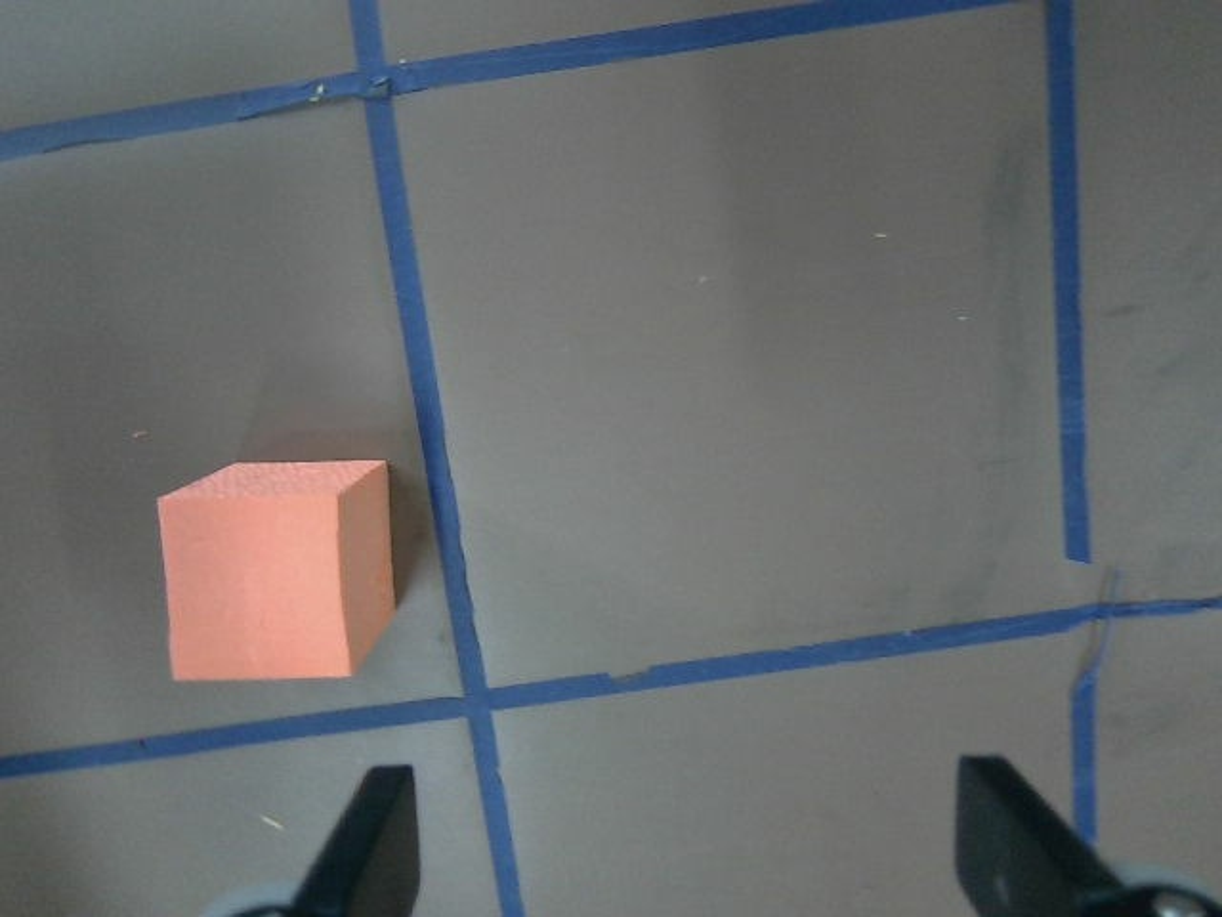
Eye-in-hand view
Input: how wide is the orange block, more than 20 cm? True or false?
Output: false
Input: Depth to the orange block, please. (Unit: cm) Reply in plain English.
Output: About 28.5 cm from the camera.
